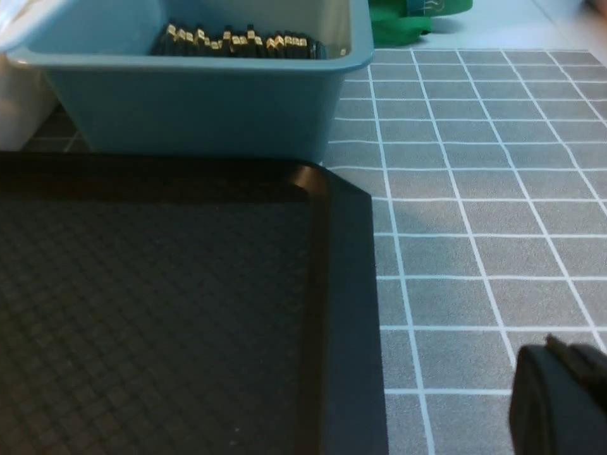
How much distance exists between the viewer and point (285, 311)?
30.3 centimetres

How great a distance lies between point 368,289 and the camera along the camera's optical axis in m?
0.275

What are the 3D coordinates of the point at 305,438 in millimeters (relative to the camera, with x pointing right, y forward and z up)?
(1, 243, -89)

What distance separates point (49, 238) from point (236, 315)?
133mm

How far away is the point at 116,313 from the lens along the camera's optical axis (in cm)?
30.5

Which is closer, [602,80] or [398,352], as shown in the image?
[398,352]

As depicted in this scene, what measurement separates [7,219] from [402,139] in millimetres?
281

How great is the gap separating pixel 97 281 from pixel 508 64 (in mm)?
448

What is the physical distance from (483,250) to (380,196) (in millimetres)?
81

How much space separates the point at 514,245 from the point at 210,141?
0.212 metres

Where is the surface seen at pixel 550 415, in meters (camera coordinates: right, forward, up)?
(0.038, 0.085, -0.029)

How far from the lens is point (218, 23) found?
0.610 metres

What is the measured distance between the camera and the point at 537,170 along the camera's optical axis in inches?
16.34

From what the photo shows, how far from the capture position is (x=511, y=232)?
14.08 inches

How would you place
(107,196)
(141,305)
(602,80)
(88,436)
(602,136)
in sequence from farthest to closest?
(602,80) → (602,136) → (107,196) → (141,305) → (88,436)

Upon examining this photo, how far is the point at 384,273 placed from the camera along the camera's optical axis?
13.02 inches

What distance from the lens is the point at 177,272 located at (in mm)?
330

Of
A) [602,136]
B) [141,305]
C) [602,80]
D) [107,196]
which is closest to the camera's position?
[141,305]

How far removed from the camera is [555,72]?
55.6 centimetres

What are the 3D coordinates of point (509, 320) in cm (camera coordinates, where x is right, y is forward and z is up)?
(11.0, 29.9, -5.0)

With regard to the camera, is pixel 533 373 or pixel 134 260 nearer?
pixel 533 373

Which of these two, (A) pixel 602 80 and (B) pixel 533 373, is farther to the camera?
(A) pixel 602 80

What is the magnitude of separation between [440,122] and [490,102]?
6.4 centimetres
